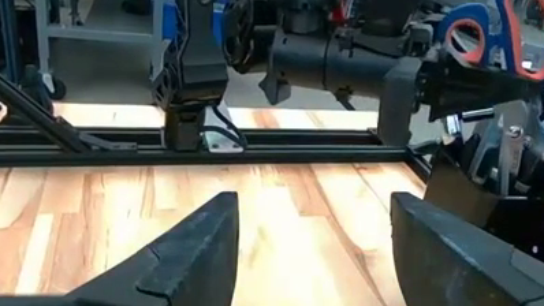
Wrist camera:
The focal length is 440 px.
- Which is at a greater distance from the camera, the point at (x=110, y=197) or the point at (x=136, y=262)?
- The point at (x=110, y=197).
- Camera-to-point at (x=141, y=286) range, in mm?
- 61 mm.
- How far is the point at (x=235, y=59) from me, looking through this camera, in mm?
- 421 mm.
- Say which is nearer to the lens: the point at (x=446, y=297) or the point at (x=51, y=291).
- The point at (x=446, y=297).
- Tell me how far into the scene the point at (x=192, y=245) sits, measured from the camera. (Unit: mm)
- 74 mm.
- Say how far the point at (x=141, y=286) is from the point at (x=192, y=245). (Unit: mm)
- 14 mm.
- Based on this photo, what's the distance between the point at (x=235, y=59) and the point at (x=446, y=297), in mm?
- 368 mm.
